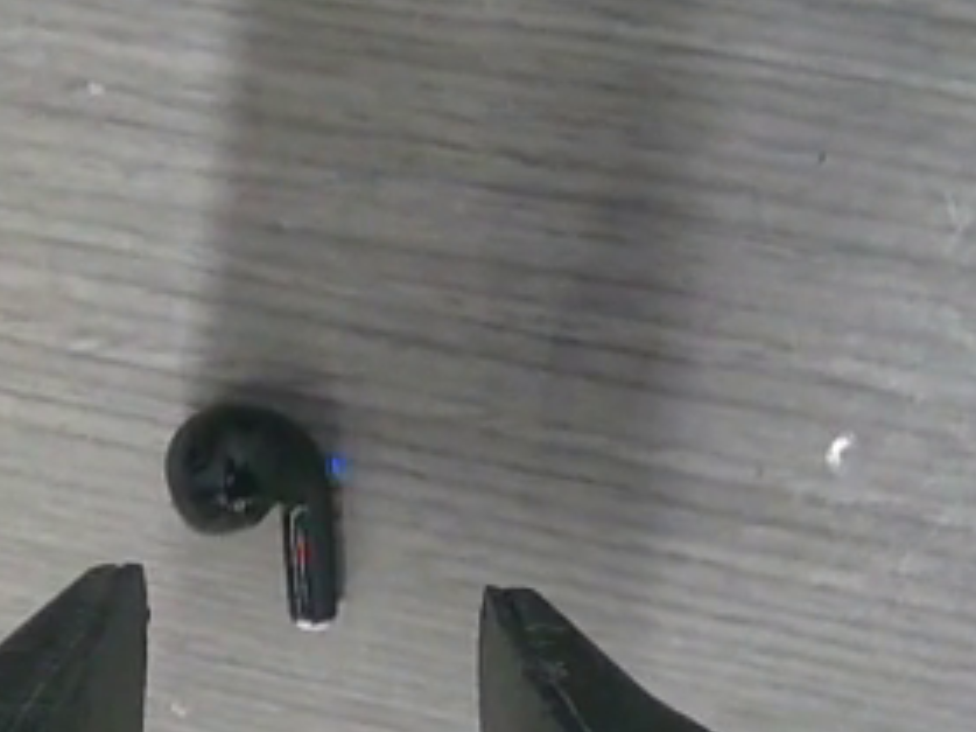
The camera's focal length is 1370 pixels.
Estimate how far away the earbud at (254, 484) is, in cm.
17.0
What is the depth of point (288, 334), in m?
0.162
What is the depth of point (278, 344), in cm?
16.3
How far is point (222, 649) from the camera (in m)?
0.182
